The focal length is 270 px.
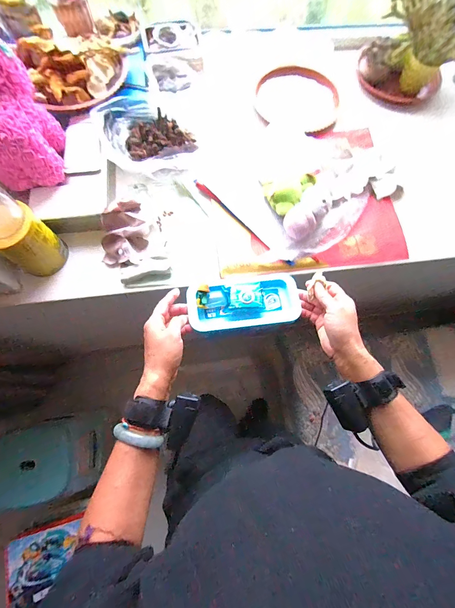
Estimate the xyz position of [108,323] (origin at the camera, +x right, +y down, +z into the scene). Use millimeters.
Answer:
(-489, 79, 1131)

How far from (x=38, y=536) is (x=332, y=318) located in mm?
1247

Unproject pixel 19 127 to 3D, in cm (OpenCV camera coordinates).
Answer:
(-36.7, -31.1, 48.4)

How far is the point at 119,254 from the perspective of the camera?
1.946ft

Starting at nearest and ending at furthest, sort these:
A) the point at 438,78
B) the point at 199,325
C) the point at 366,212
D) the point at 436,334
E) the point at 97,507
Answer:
1. the point at 97,507
2. the point at 199,325
3. the point at 366,212
4. the point at 438,78
5. the point at 436,334

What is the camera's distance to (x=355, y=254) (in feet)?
2.077

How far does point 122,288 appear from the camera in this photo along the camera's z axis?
596 millimetres

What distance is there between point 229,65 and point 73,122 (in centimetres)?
45.2

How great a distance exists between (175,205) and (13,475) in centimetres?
97.5

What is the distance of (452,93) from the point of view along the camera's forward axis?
82.4cm

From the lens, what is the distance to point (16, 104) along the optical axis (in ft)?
1.610

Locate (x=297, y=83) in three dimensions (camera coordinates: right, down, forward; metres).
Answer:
(0.198, -0.623, 0.777)

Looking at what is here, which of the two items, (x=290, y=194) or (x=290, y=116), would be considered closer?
(x=290, y=194)

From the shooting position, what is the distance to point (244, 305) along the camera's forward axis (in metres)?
0.432

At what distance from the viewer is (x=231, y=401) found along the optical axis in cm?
126.1

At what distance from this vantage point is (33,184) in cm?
56.6

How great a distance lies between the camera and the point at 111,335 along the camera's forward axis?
3.741 ft

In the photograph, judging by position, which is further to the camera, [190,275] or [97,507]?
[190,275]

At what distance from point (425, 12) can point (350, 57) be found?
0.176m

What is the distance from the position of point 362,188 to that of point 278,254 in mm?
264

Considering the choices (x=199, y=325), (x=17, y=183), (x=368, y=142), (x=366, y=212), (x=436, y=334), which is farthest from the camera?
(x=436, y=334)

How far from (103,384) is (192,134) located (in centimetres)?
95.1

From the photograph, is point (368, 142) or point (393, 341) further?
point (393, 341)
